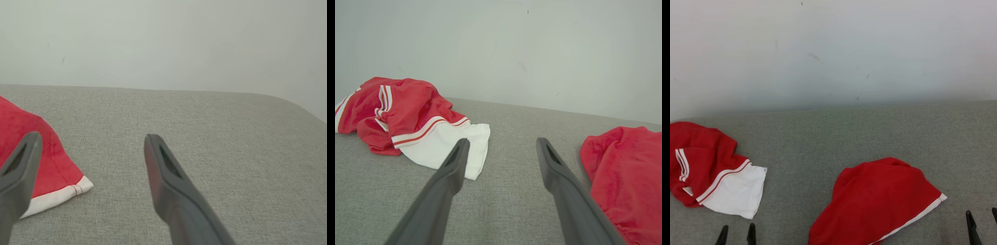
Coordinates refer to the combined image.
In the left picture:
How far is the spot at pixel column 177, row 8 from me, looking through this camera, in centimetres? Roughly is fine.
In this image, the depth of the spot at pixel column 177, row 8 is roughly 60 centimetres.
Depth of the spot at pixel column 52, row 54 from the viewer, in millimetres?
Relative to the camera, the spot at pixel column 52, row 54 sits at a depth of 584 millimetres.
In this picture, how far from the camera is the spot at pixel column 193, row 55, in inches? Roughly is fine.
In this image, the depth of the spot at pixel column 193, row 55 is roughly 26 inches.
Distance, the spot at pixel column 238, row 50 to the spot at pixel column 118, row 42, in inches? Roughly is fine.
Measured point to point, the spot at pixel column 238, row 50 and the spot at pixel column 118, row 42 are 11 inches apart.
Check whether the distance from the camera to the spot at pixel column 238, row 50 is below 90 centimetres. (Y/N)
Y
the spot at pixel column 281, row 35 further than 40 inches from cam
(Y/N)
N
